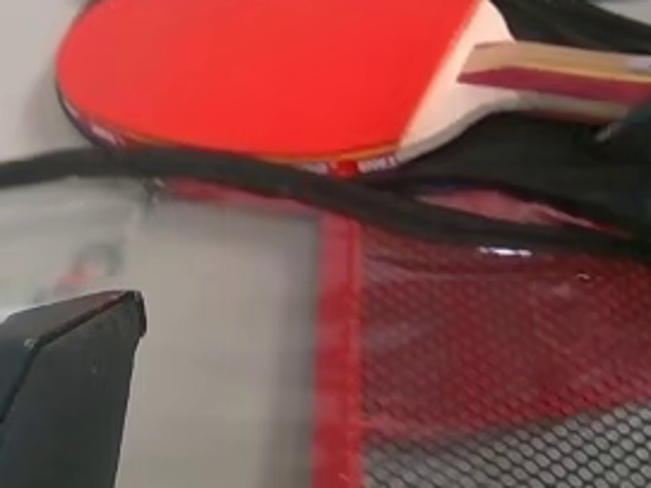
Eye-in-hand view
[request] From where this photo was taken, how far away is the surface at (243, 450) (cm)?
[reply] 25.0 cm
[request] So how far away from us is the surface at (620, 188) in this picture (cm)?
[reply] 29.0 cm
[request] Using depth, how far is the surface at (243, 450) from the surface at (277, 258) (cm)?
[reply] 7.3 cm
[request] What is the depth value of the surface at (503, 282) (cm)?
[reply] 27.5 cm
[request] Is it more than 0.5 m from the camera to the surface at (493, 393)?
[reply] nope
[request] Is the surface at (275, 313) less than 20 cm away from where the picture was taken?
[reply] nope
